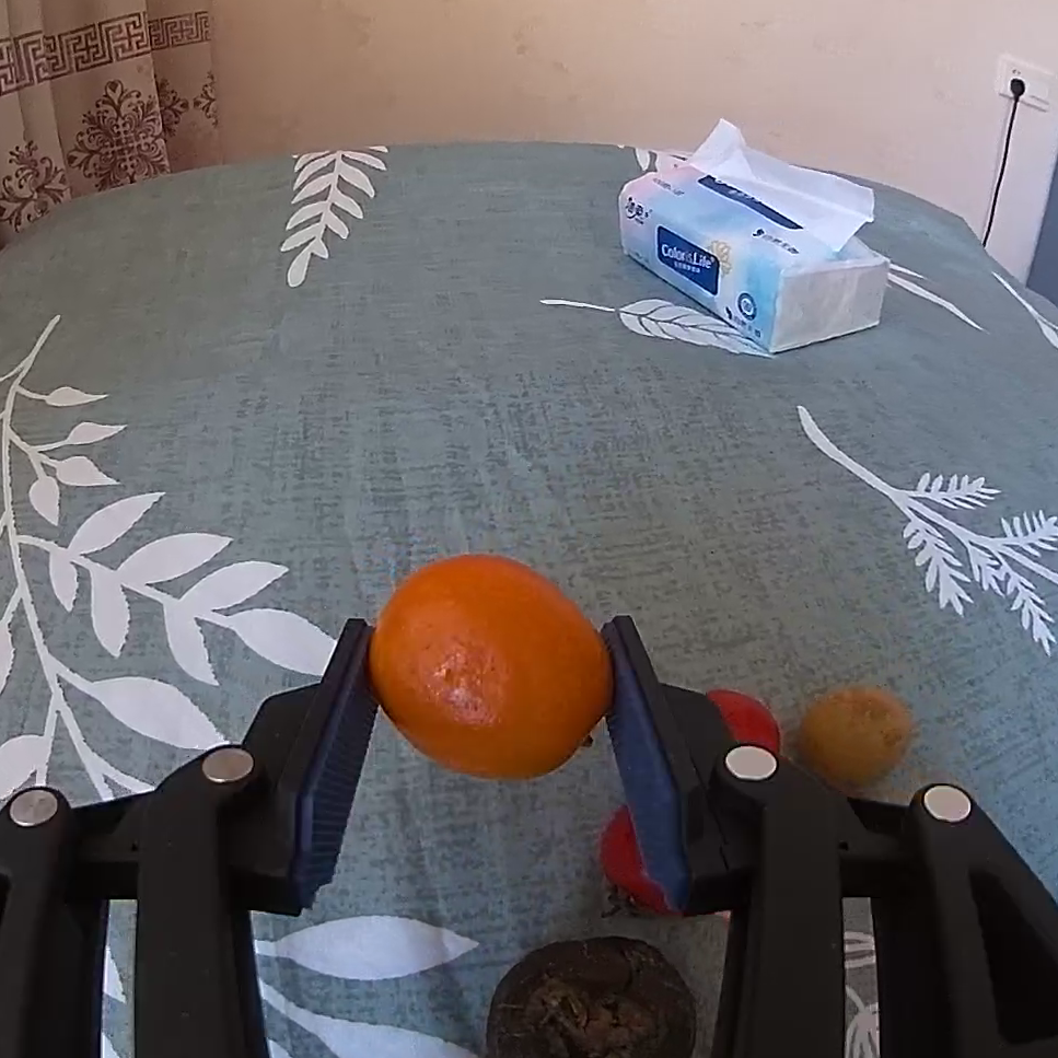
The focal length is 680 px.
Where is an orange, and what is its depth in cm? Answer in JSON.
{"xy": [486, 667], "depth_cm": 9.9}
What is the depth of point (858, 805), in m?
0.072
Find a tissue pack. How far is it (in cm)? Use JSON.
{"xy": [747, 263], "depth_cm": 27.7}
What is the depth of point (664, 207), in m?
0.322
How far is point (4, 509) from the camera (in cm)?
20.2
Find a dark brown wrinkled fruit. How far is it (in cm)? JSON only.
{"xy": [590, 1033], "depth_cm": 8.5}
